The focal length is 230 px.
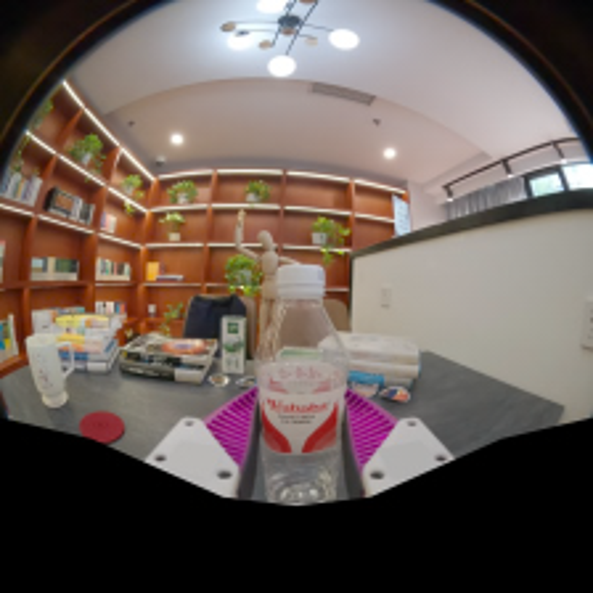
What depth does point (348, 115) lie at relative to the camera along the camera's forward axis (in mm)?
1488

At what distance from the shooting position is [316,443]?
0.108 metres

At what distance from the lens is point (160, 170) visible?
213.6 centimetres

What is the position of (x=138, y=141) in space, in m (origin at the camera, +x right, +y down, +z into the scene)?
(-1.665, -1.620, 1.536)

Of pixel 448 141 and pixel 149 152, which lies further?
pixel 149 152

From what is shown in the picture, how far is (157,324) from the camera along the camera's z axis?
2355mm

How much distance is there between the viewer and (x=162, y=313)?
2.369 m

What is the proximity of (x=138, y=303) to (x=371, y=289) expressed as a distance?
237.0 centimetres

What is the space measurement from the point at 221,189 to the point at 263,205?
58.5 centimetres

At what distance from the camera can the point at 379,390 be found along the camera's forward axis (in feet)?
1.399

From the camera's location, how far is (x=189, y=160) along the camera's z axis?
7.024 feet

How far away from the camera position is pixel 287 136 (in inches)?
73.67

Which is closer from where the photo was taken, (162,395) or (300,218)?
(162,395)

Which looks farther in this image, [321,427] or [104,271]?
[104,271]

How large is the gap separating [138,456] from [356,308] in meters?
1.331

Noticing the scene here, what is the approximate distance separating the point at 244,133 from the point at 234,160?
509 mm

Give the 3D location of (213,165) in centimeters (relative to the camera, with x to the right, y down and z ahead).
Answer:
(-97.2, -150.3, 223.8)

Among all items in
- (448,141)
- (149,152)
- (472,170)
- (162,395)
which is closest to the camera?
(162,395)

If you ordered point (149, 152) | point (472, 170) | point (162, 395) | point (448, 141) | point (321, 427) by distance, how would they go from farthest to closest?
point (149, 152)
point (472, 170)
point (448, 141)
point (162, 395)
point (321, 427)

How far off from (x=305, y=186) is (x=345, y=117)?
1050 mm

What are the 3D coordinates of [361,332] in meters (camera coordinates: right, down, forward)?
(0.366, 0.208, 1.280)

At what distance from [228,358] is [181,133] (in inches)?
90.75

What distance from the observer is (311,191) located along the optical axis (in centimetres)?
250.1
